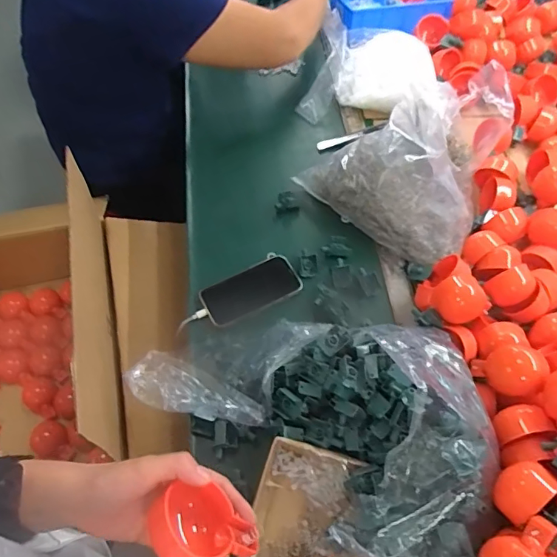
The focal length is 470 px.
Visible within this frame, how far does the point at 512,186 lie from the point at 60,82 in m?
0.805

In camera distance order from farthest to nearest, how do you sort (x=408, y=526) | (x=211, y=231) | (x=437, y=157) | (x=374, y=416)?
(x=211, y=231) → (x=437, y=157) → (x=374, y=416) → (x=408, y=526)

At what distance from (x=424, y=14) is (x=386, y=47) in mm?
157

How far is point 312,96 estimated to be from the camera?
91.9cm

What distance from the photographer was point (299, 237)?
764mm

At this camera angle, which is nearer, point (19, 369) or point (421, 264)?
point (421, 264)

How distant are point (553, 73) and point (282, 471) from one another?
87.8 centimetres

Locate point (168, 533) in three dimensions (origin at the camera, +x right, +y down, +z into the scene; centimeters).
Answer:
(-8.0, 18.5, 33.4)

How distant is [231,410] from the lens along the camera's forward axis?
597 millimetres

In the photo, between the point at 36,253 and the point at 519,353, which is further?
the point at 36,253

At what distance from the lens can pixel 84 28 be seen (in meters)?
0.774

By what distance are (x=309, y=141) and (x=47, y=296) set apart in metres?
0.605

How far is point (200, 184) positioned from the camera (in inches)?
34.15

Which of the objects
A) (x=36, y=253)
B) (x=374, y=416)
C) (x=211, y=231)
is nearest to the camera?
(x=374, y=416)

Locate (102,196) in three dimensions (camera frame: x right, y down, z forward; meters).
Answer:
(-0.388, -0.180, 1.025)

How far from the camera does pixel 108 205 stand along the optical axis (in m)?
1.034

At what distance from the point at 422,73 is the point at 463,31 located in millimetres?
195

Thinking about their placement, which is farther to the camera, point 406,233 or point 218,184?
point 218,184

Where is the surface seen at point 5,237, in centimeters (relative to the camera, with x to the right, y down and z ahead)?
(-51.1, -7.6, 86.1)

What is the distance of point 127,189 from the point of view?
103.8cm

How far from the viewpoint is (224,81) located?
3.177 feet

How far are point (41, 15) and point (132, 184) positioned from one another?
360 mm

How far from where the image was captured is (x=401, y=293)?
727mm
